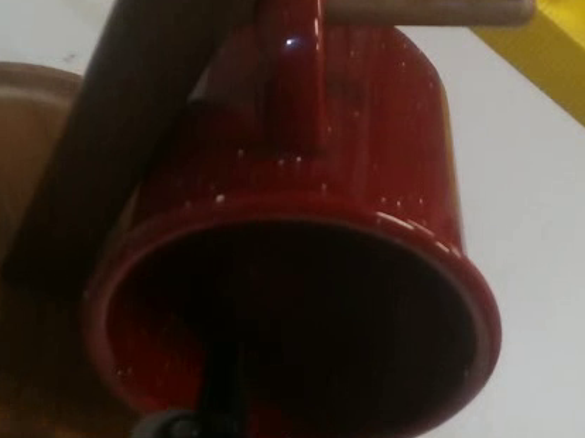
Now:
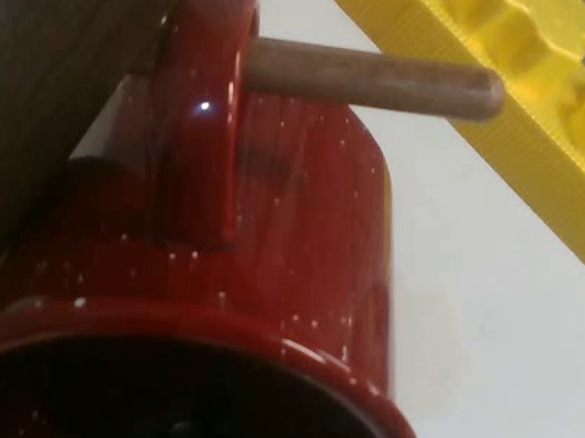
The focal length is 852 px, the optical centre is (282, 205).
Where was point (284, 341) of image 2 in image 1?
[378, 213]
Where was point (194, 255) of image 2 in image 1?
[298, 159]
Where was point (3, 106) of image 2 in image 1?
[139, 58]
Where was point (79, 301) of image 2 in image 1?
[219, 197]
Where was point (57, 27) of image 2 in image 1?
out of view
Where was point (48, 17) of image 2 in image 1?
out of view
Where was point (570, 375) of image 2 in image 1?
out of view
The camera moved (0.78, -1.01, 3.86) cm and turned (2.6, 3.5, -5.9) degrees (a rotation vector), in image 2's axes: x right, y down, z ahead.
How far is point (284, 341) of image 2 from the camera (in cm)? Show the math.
Same point in image 1: (378, 213)
Lens distortion: small
Corrected for the turn = (378, 213) rotated by (-2.6, -3.5, 5.9) degrees = (322, 259)
Disparity in y = 259 − 341 = -82 px
Pixels from centre = 259 − 205 = 54 px
Depth = (focal length × move down − pixels from centre × move ahead) / disparity = (852 × (-1.01) − 54 × 3.86) / (-82) = (-860.52 − 208.44) / (-82) = -1068.96 / (-82) = 13.0 cm
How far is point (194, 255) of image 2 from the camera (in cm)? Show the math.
Same point in image 1: (298, 159)
Lens distortion: small
Corrected for the turn = (298, 159) rotated by (-2.6, -3.5, 5.9) degrees = (249, 197)
Disparity in y = 197 − 255 = -58 px
Pixels from centre = 197 − 205 = -8 px
Depth = (focal length × move down − pixels from centre × move ahead) / disparity = (852 × (-1.01) − (-8) × 3.86) / (-58) = (-860.52 − (-30.88)) / (-58) = -829.64 / (-58) = 14.3 cm
